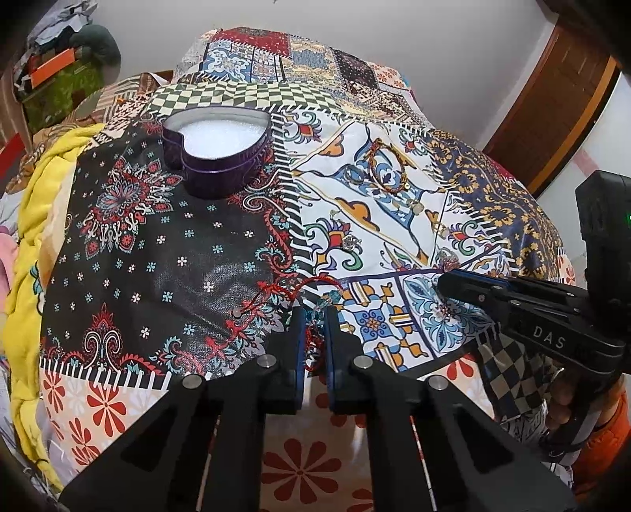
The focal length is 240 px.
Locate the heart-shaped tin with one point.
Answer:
[221, 154]

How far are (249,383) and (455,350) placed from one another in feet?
0.42

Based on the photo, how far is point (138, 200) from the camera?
0.465 feet

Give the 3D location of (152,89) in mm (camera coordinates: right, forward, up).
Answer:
(-614, 588, 614)

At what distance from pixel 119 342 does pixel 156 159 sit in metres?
0.16

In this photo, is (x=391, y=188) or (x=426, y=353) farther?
(x=391, y=188)

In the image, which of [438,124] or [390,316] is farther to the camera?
[438,124]

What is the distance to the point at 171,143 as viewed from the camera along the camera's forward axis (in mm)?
156

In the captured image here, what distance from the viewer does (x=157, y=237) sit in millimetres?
128

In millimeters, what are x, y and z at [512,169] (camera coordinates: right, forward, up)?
(1603, 1403, 686)

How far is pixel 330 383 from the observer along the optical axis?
0.07m

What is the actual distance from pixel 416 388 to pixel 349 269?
0.10 m

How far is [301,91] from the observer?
0.887 ft

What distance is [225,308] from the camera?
11.8 centimetres

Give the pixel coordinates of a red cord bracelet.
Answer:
(288,295)

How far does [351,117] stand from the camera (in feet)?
0.86

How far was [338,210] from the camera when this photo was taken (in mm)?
187

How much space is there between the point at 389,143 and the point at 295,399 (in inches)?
10.92

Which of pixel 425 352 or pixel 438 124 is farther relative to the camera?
pixel 438 124
